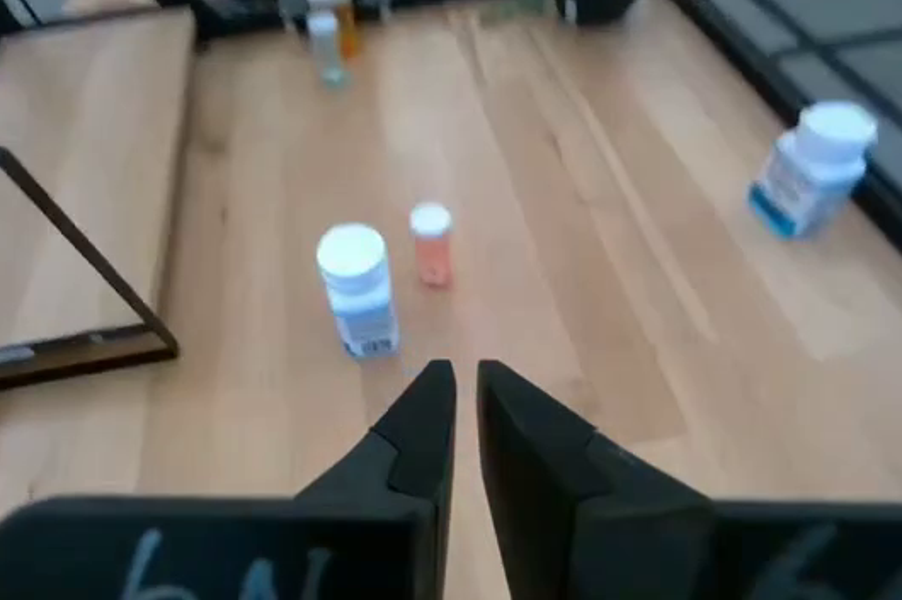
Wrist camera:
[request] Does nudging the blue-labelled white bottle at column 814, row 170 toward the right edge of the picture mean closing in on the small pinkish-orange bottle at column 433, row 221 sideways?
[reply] no
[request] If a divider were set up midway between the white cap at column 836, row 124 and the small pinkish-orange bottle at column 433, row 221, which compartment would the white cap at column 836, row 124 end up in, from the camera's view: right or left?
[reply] right
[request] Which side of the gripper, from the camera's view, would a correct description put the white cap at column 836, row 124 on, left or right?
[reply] right
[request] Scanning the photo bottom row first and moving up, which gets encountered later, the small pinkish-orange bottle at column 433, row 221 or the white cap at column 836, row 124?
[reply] the white cap
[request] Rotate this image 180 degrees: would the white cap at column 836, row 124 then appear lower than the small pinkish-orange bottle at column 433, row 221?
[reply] yes
